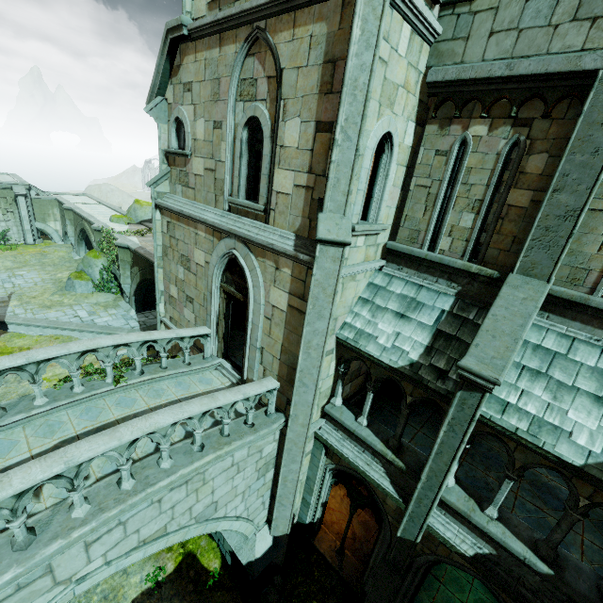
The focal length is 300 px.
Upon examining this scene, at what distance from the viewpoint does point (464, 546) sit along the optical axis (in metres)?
6.51

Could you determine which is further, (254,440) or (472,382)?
(254,440)

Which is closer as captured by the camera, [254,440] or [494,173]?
[494,173]

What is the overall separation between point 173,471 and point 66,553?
1.73m

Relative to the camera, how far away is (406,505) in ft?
23.8

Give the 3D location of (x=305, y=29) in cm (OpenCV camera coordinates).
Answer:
(8, -502, 557)

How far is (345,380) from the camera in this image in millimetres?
9305

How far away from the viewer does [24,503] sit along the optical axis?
4.12 m

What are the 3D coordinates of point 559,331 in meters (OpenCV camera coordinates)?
(4.93, 0.57, 5.77)

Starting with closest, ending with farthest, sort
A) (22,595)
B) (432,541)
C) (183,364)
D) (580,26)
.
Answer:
(22,595)
(580,26)
(432,541)
(183,364)

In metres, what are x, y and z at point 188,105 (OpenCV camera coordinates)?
(-3.20, -5.55, 8.56)

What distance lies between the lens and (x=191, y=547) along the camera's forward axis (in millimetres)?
9969

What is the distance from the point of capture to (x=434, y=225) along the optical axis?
706 cm

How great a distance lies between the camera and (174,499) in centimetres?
598

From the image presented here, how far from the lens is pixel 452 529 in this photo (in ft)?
22.0

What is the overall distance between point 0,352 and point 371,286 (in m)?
21.6

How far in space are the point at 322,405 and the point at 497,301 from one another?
17.3 ft

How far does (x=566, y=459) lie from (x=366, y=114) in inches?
261

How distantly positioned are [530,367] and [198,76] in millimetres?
10363

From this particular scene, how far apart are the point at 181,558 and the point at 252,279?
31.2 feet

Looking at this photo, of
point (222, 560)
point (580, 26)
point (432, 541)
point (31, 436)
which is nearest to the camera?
point (580, 26)

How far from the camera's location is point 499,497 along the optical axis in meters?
6.11

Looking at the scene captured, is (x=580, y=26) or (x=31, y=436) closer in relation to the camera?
(x=580, y=26)
